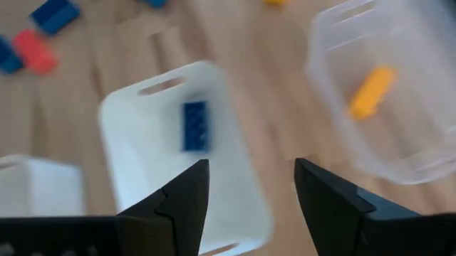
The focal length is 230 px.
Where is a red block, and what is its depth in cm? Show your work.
Position in the image: (40, 61)
Opposite edges: (21, 32), (46, 72)
Span in pixels = sqrt((46 - 21)**2 + (72 - 32)**2) = 47 px
True span ~ 7.2 cm
Depth = focal length * true span / span in pixels = 230 * 7.2 / 47 = 35.2 cm
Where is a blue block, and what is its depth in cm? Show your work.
Position in the image: (195, 110)
Opposite edges: (195, 102), (195, 151)
Span in pixels = 151 - 102 = 49 px
True span ~ 6.4 cm
Depth = focal length * true span / span in pixels = 230 * 6.4 / 49 = 30.0 cm
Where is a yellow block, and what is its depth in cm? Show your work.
Position in the image: (375, 86)
Opposite edges: (356, 119), (387, 67)
Span in pixels = sqrt((387 - 356)**2 + (119 - 67)**2) = 61 px
True span ~ 7.4 cm
Depth = focal length * true span / span in pixels = 230 * 7.4 / 61 = 27.9 cm
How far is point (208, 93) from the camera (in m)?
0.314
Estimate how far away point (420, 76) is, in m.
0.308
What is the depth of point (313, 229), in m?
0.087
